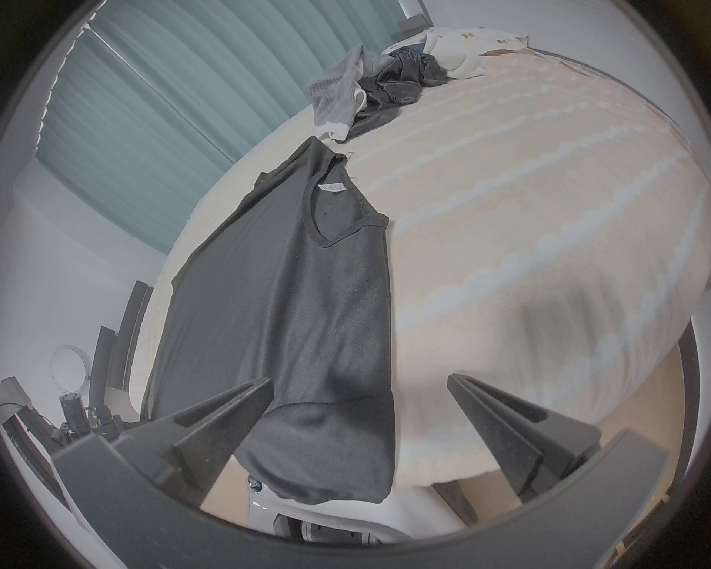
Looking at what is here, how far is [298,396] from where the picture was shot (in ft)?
0.43

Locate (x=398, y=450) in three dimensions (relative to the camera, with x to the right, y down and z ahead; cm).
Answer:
(2.7, 9.9, 9.2)

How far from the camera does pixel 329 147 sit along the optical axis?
0.32 meters

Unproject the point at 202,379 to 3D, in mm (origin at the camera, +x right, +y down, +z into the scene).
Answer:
(-204, 127, 199)

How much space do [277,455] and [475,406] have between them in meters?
0.15

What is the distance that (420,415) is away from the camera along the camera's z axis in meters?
0.10

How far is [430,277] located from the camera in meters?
0.13

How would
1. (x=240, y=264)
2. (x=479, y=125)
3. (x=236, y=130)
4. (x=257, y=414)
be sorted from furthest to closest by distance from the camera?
(x=236, y=130)
(x=240, y=264)
(x=479, y=125)
(x=257, y=414)

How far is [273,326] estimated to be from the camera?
0.17 m

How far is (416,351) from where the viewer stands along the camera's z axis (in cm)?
11.3

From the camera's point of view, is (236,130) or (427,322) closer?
(427,322)

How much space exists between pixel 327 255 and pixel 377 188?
9.4cm

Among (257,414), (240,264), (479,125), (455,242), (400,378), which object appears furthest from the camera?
(240,264)

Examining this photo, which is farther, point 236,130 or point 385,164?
point 236,130

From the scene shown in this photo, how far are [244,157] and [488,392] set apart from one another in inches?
55.85

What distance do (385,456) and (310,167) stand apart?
37.3 cm

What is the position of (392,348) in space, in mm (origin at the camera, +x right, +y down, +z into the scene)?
(25, 42, 120)

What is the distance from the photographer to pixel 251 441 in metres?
0.13

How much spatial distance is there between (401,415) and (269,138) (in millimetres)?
1256

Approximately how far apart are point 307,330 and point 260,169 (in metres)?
0.60

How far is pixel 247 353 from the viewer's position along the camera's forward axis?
0.17m

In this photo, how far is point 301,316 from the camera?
163 mm

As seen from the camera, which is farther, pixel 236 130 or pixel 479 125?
pixel 236 130
